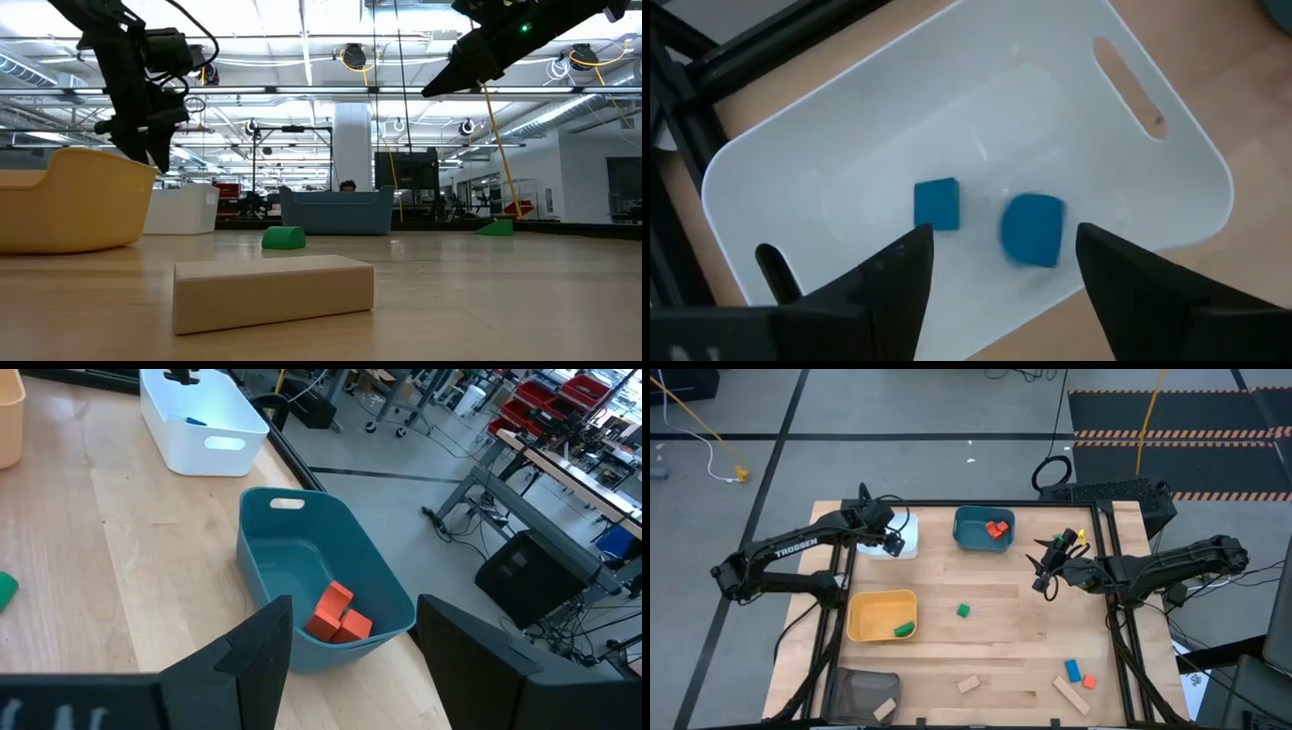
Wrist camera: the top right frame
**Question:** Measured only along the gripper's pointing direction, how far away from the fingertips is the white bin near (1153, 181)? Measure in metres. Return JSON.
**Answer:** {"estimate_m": 0.086}

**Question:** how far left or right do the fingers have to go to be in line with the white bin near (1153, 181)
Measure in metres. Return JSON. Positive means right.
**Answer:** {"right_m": 0.097}

